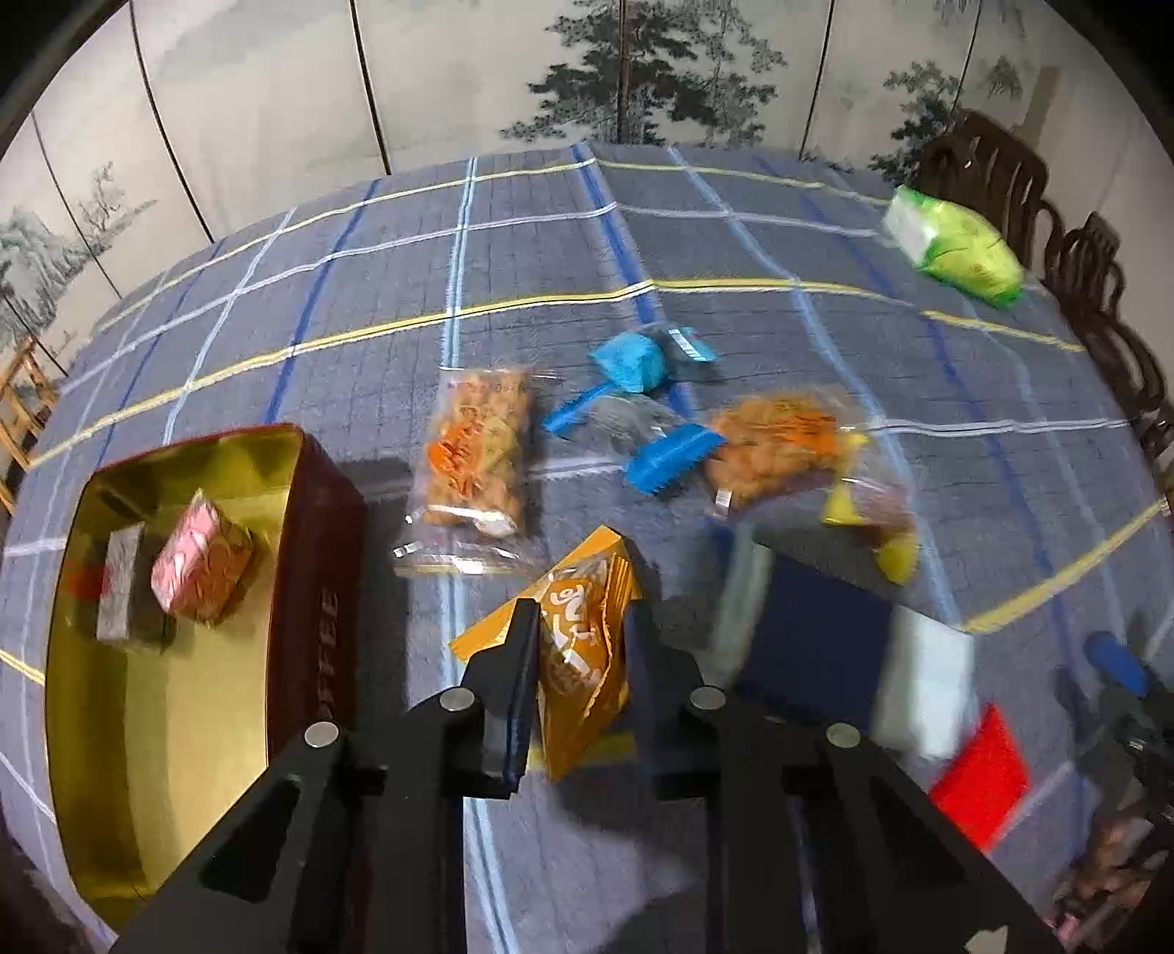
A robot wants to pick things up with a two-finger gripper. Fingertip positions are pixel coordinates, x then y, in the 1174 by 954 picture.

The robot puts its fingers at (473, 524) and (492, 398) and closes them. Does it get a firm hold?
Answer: No

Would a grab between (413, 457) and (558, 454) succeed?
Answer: Yes

